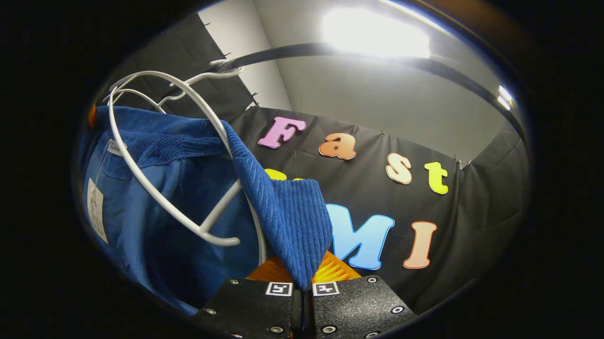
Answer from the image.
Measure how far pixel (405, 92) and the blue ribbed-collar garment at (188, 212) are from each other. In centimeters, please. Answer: 230.6cm
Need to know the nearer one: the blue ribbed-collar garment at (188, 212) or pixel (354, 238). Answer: the blue ribbed-collar garment at (188, 212)
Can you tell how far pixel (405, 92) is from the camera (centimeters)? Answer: 137.8cm
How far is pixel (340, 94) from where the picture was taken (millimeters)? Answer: 1985mm
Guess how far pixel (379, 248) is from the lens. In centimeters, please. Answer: 53.5cm
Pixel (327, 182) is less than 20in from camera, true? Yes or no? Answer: no
